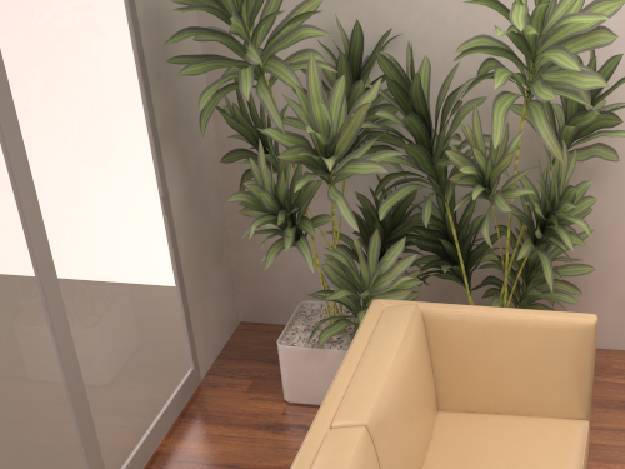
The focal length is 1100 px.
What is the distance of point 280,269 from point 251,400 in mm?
772

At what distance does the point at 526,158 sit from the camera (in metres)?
4.98

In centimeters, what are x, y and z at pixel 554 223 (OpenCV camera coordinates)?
(95, -5, 437)

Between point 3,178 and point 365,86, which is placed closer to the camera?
point 3,178

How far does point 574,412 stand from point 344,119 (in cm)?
144

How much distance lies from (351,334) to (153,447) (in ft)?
3.33

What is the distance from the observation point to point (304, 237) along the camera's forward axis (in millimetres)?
4605

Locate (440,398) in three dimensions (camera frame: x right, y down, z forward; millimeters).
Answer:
(491, 624, 4215)

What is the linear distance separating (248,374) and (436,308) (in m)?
1.47

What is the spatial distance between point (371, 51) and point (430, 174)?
2.36 feet

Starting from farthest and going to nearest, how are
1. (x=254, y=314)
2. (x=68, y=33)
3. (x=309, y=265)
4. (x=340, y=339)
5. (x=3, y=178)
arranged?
1. (x=254, y=314)
2. (x=340, y=339)
3. (x=309, y=265)
4. (x=68, y=33)
5. (x=3, y=178)

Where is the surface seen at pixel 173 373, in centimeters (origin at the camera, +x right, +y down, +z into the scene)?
(-62, 62, 497)

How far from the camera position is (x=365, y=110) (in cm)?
423

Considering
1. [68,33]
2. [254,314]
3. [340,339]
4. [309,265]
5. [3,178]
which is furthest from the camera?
[254,314]

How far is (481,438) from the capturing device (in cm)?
400

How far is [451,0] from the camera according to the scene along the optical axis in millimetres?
4792

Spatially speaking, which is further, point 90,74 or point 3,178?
point 90,74

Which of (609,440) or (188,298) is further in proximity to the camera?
(188,298)

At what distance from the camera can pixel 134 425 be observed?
15.1 feet

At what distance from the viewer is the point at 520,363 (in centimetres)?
407

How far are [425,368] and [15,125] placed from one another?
5.23 feet

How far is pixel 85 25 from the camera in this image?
4.19 metres

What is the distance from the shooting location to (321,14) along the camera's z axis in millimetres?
4985
